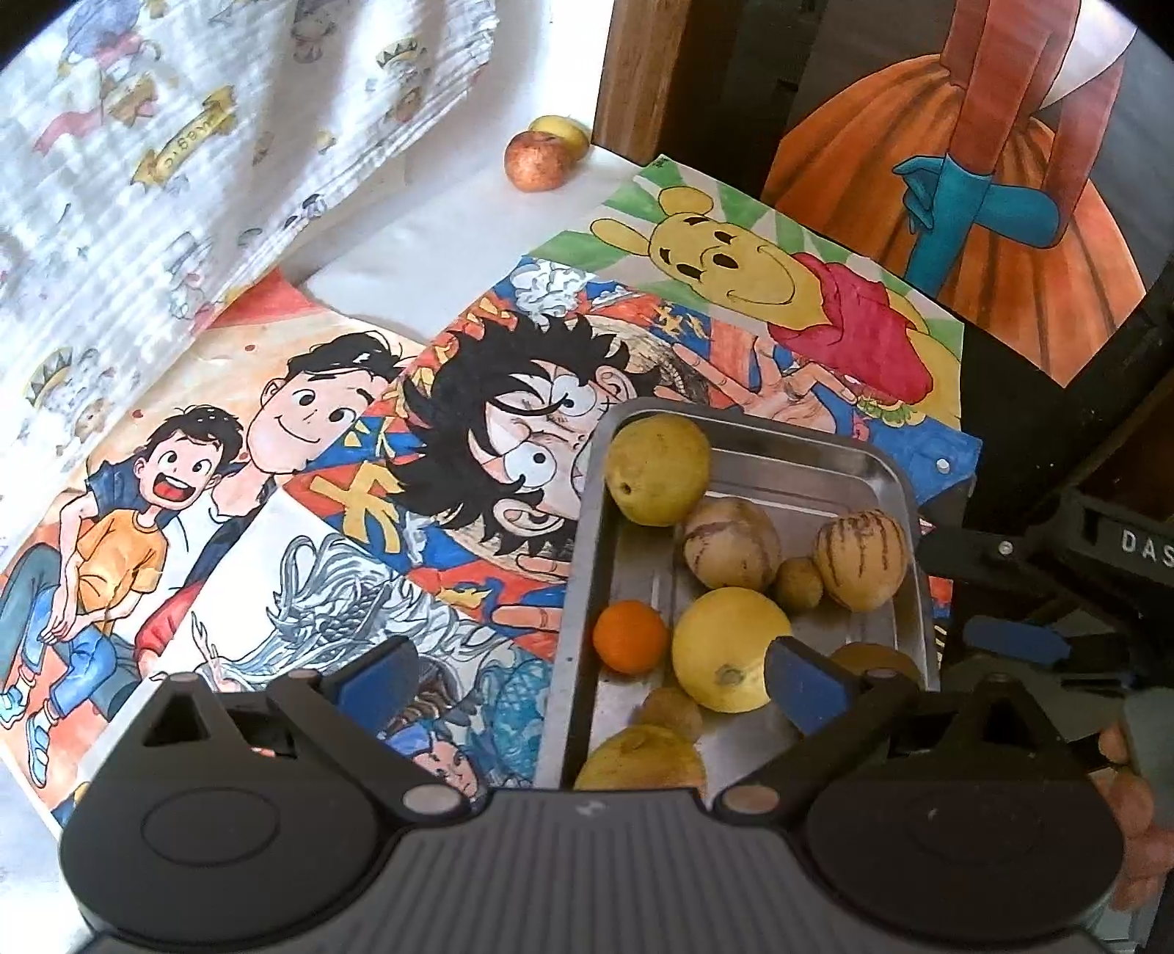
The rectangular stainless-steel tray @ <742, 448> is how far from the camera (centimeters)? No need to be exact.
I'd estimate 32 centimeters.
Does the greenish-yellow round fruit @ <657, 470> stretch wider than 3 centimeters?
yes
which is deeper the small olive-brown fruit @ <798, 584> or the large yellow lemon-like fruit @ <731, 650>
The small olive-brown fruit lies farther out.
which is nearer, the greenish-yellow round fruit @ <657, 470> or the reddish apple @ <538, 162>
The greenish-yellow round fruit is in front.
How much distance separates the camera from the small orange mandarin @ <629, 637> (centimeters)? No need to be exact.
Around 23 centimeters.
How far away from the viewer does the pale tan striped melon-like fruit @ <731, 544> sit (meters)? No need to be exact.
It's roughly 0.25 meters from the lens.
